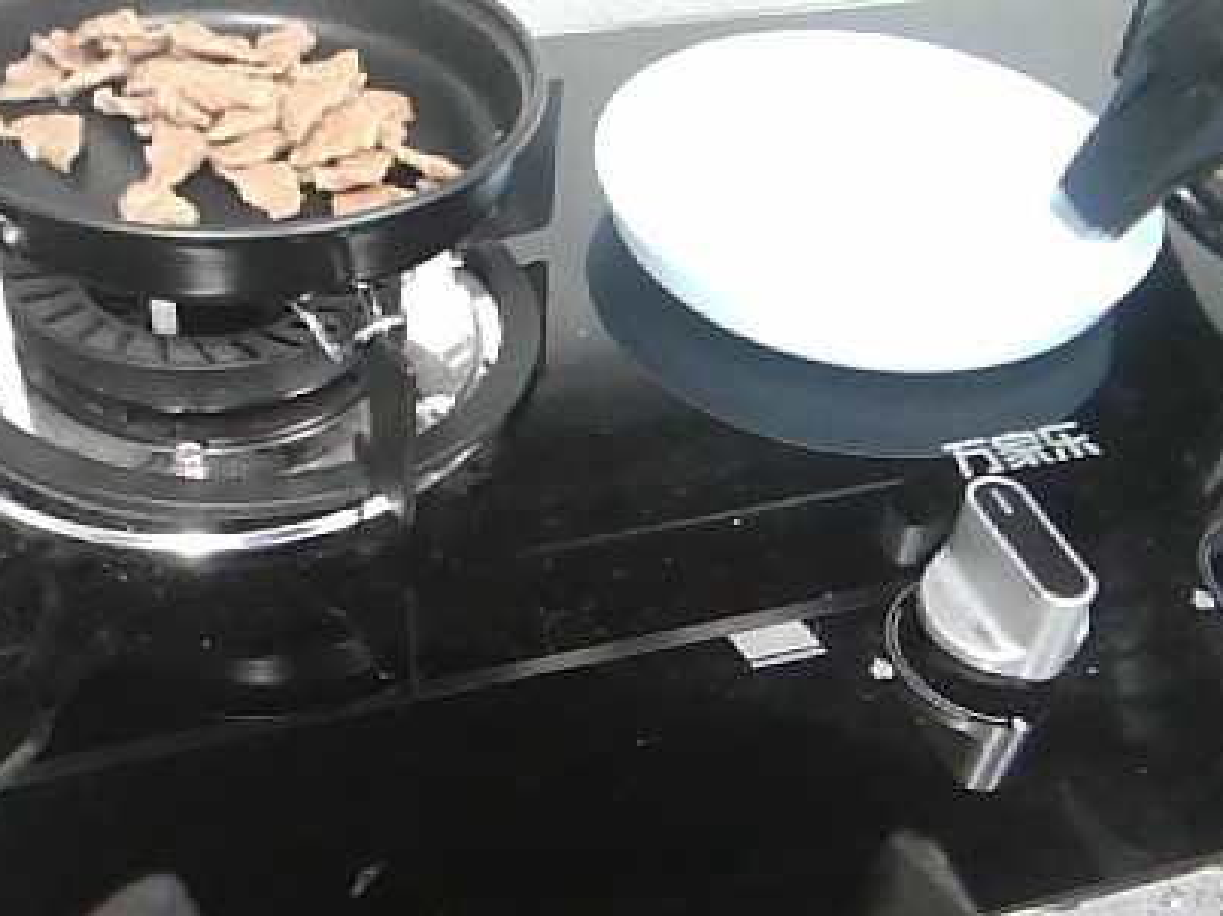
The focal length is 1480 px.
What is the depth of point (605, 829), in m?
0.337
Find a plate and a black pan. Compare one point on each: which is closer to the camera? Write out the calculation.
Plate: at (839, 195), depth ≈ 51.4 cm
Black pan: at (459, 59), depth ≈ 42.1 cm
Depths: 42.1 < 51.4
Closer to the camera: black pan
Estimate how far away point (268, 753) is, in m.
0.346
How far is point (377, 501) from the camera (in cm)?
39.7
